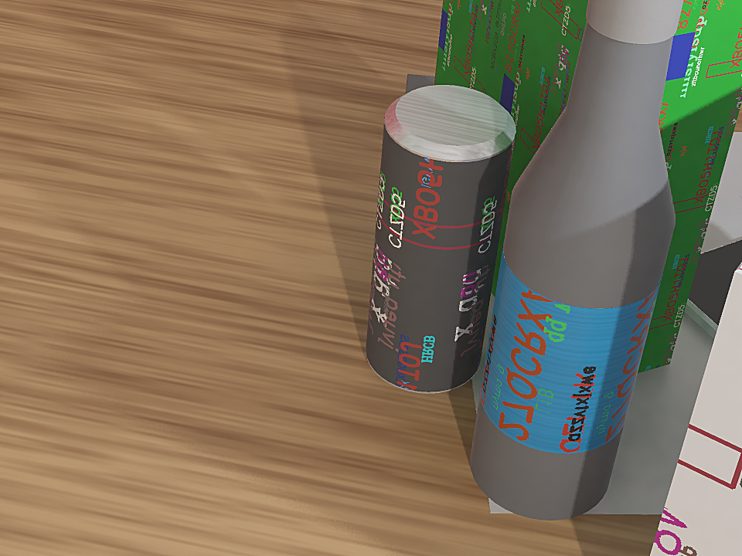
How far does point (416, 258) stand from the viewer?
1.844ft

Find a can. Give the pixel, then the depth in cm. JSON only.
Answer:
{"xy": [437, 235], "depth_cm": 55.2}

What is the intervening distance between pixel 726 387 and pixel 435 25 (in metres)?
0.51

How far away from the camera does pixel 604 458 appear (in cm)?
54.8

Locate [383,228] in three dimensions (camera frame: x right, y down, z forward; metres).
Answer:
(0.005, -0.021, 0.568)

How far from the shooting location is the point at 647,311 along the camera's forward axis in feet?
1.65

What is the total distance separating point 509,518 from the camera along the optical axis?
56.1 cm

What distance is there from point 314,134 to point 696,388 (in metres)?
0.27

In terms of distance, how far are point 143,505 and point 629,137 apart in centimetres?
24.6

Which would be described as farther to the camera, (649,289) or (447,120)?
(447,120)

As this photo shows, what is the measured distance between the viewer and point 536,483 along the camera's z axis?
54.8cm

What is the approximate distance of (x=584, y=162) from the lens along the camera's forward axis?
18.29 inches

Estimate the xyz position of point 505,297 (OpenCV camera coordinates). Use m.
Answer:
(0.050, 0.007, 0.511)

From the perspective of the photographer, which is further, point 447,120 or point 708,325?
point 708,325

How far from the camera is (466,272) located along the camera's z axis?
1.863ft

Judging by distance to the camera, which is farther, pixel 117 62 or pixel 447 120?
pixel 117 62

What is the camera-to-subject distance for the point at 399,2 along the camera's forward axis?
0.90 m
